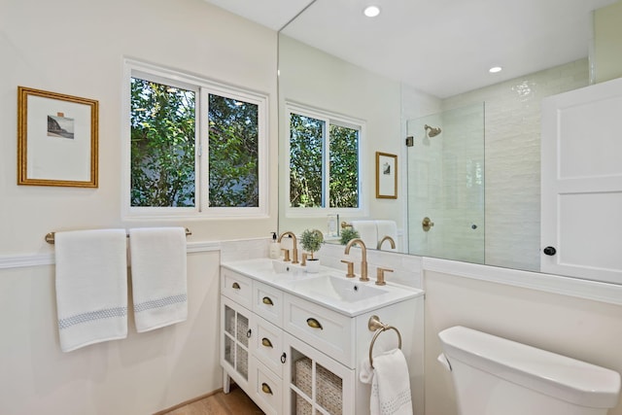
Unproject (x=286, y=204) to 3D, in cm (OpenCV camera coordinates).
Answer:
(-19, -2, 235)

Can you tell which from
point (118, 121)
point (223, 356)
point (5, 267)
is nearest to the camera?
point (5, 267)

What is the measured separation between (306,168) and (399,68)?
94 centimetres

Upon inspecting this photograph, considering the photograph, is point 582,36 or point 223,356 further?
point 223,356

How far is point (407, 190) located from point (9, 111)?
200cm

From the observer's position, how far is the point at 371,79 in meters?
1.89

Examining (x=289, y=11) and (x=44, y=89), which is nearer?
(x=44, y=89)

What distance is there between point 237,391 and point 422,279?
1.51m

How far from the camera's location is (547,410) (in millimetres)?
888

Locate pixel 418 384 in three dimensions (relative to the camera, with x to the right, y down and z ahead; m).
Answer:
(0.51, 0.84, 1.41)

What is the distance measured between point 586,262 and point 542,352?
0.34 meters

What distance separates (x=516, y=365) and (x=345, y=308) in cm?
57

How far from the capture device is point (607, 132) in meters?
0.95

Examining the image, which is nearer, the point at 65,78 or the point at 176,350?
the point at 65,78

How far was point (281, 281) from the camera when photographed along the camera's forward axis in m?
1.58

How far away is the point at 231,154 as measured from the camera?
218cm

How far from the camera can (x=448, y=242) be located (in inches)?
55.9

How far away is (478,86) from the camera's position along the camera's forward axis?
133 centimetres

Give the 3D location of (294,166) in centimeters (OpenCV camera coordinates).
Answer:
(-13, -32, 234)

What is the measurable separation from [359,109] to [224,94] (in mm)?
954

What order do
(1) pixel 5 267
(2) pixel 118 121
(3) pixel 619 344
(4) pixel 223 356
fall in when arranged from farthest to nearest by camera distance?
1. (4) pixel 223 356
2. (2) pixel 118 121
3. (1) pixel 5 267
4. (3) pixel 619 344

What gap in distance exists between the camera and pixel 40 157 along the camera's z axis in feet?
4.85

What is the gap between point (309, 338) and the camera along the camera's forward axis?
1.29 metres
